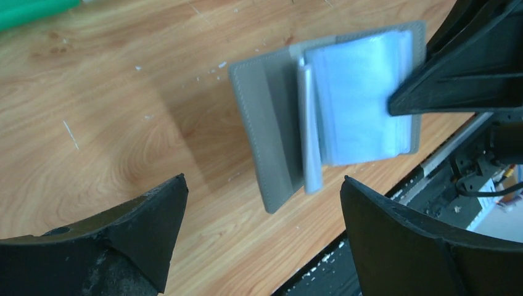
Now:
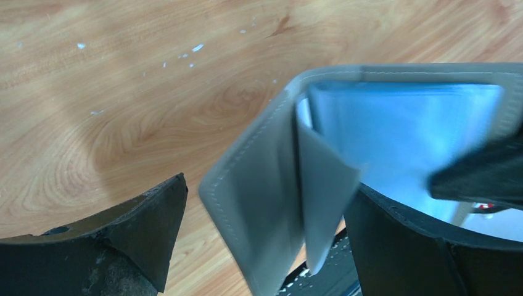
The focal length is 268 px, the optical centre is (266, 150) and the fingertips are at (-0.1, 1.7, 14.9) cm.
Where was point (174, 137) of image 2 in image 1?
[207, 135]
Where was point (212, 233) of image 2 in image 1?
[241, 217]
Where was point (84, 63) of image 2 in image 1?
[140, 80]
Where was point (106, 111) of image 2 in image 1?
[155, 116]
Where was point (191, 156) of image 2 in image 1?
[220, 151]
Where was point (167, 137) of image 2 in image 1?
[201, 135]
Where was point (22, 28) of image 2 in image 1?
[100, 58]
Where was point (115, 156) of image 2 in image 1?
[162, 151]
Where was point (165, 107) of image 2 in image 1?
[199, 111]
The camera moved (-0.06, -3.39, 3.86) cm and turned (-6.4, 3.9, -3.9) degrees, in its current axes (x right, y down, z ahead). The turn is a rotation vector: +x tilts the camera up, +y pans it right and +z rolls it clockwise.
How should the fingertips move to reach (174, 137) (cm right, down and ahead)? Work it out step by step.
Same point in image 1: (207, 135)
Lens distortion: small
Corrected for the turn = (207, 135) rotated by (6.4, -3.9, 3.9) degrees = (189, 99)
Parallax in y = 99 - 137 = -38 px
Pixels from centre = 99 - 150 = -51 px
Depth = (focal length * move down - pixels from centre * move ahead) / parallax = (268 * (-3.39) - (-51) * 3.86) / (-38) = (-908.52 - (-196.86)) / (-38) = -711.66 / (-38) = 18.7 cm
Right of the camera = (x - centre x) * depth / focal length = (174 - 266) * 18.7 / 268 = -6.4 cm
Down from the camera = (y - centre y) * depth / focal length = (137 - 150) * 18.7 / 268 = -0.9 cm
From the fingertips = (right, down, depth) - fingertips = (-6.4, -0.9, 18.7) - (-0.1, 1.7, 14.9) = (-6.3, -2.6, 3.8) cm
Would the fingertips close on that exact spot? no
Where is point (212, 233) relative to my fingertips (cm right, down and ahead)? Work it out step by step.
Same point in image 1: (241, 217)
Lens distortion: small
Corrected for the turn = (241, 217) rotated by (6.4, -3.9, 3.9) degrees = (220, 184)
Parallax in y = 184 - 233 = -49 px
Pixels from centre = 184 - 150 = 34 px
Depth = (focal length * move down - pixels from centre * move ahead) / parallax = (268 * (-3.39) - 34 * 3.86) / (-49) = (-908.52 - 131.24) / (-49) = -1039.76 / (-49) = 21.2 cm
Right of the camera = (x - centre x) * depth / focal length = (212 - 266) * 21.2 / 268 = -4.3 cm
Down from the camera = (y - centre y) * depth / focal length = (233 - 150) * 21.2 / 268 = 6.6 cm
From the fingertips = (right, down, depth) - fingertips = (-4.3, 6.6, 21.2) - (-0.1, 1.7, 14.9) = (-4.2, 4.9, 6.3) cm
Would the fingertips close on that exact spot? no
